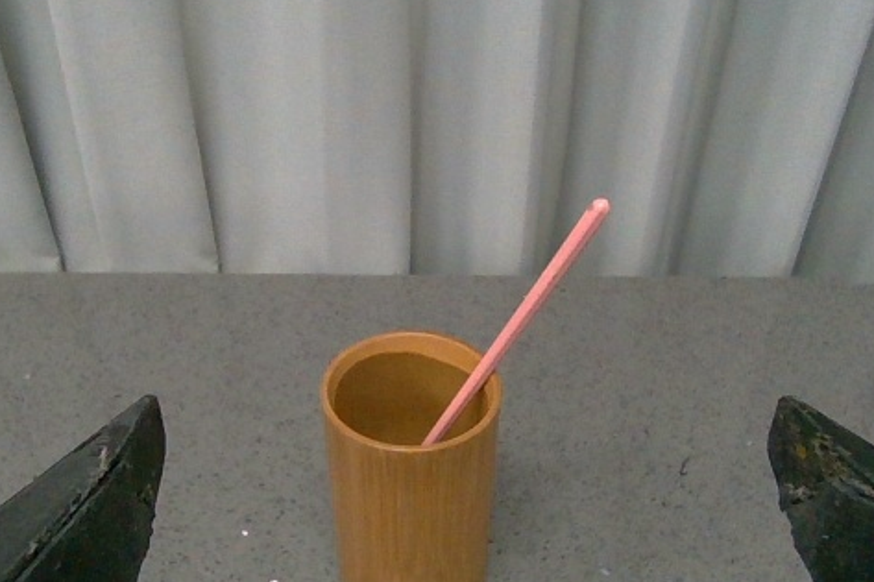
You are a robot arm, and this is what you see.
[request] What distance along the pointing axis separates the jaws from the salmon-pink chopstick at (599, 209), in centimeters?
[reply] around 19.6cm
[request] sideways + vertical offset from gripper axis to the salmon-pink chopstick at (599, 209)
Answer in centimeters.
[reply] 7.7cm to the right, then 6.7cm down
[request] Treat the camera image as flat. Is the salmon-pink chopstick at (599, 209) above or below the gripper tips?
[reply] above
